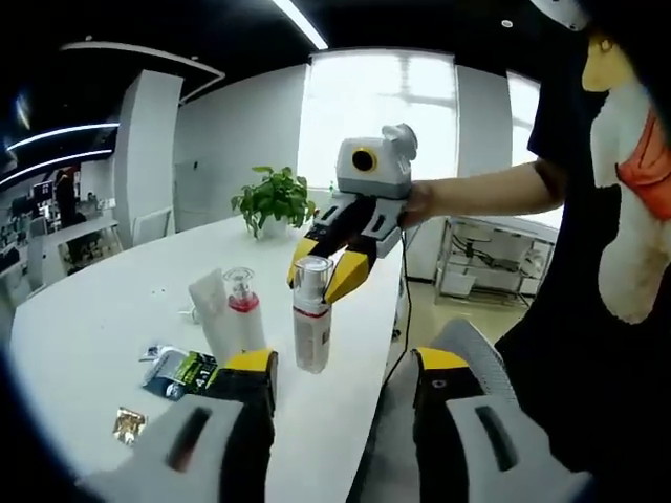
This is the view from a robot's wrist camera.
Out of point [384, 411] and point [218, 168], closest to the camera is point [384, 411].
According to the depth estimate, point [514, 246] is 1.78 m from the camera.
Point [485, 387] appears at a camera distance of 0.14 m.
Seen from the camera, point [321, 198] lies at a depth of 2.46 m.
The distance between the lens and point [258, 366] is 0.09 m.
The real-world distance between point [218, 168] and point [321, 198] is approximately 1.65 m.
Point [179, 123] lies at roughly 2.65 m from the camera.
